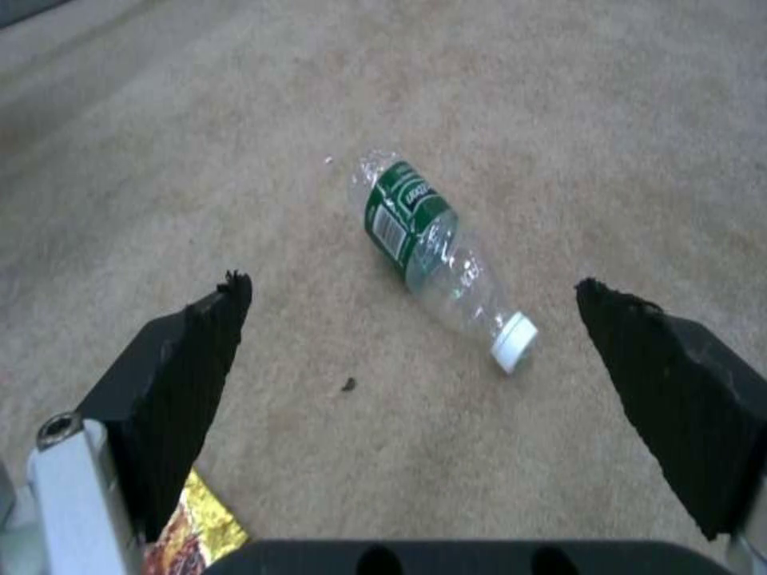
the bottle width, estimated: 54 mm
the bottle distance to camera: 289 mm
